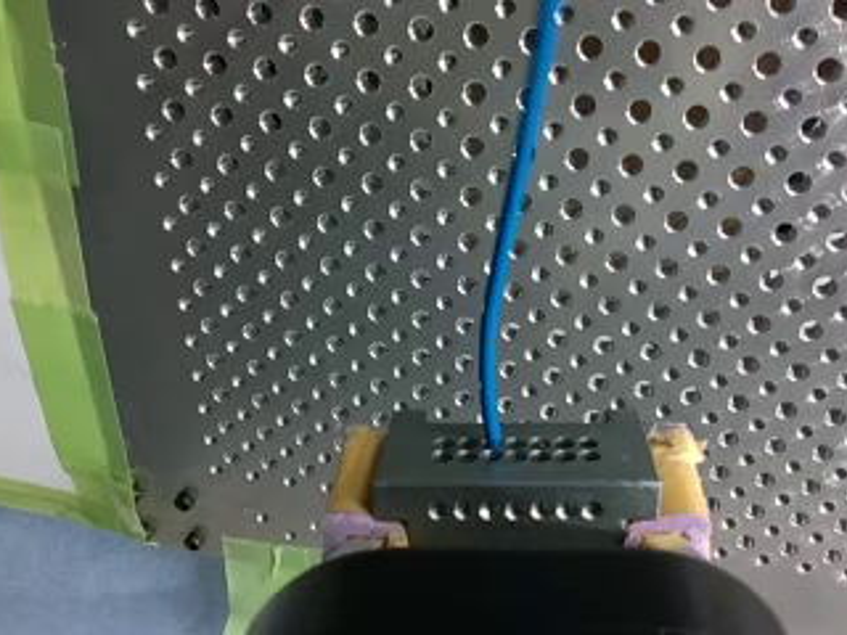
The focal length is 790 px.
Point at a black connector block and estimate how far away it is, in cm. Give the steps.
Pixel: (514, 477)
Endpoints: (371, 483), (656, 476)
Span in pixels = √((656 − 371)² + (483 − 476)²) = 285 px
True span ≈ 4.0 cm
Distance = focal length × true span / span in pixels = 790 × 4.0 / 285 = 11.1 cm
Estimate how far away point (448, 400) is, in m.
0.369
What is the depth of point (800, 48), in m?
0.267
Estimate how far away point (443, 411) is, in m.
0.373
